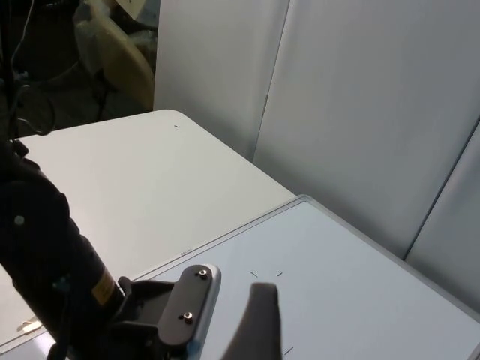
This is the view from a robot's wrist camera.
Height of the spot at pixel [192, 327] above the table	23 cm.
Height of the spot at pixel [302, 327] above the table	0 cm.
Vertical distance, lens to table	49 cm.
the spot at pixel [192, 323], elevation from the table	23 cm.
